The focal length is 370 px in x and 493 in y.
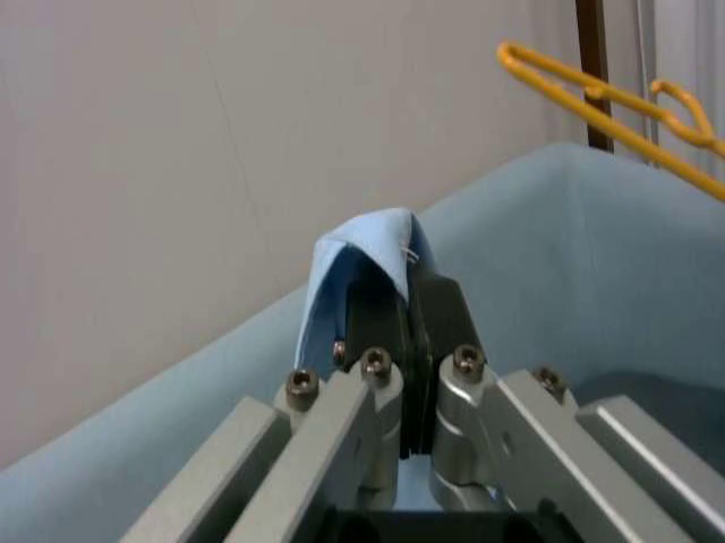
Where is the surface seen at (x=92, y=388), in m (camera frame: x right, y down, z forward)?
(-0.400, 0.129, 0.549)

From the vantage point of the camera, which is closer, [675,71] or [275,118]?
[275,118]

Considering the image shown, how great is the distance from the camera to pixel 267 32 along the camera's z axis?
1.931ft

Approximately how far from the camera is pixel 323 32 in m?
0.627

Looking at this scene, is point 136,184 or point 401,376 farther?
point 136,184

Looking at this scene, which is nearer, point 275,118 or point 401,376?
point 401,376

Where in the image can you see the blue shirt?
(351,242)

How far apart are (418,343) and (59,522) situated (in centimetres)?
57.2

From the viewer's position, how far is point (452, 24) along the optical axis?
2.393 feet

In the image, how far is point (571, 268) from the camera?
70.9cm

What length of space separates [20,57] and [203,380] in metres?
0.386

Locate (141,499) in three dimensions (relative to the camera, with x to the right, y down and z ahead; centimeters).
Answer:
(-28.8, 22.4, 48.4)

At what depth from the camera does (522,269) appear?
683 mm

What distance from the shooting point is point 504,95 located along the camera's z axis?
2.641 feet

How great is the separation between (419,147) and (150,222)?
1.598ft

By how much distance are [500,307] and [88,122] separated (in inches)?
26.89

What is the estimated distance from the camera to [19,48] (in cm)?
46.5

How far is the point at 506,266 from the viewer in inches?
26.33
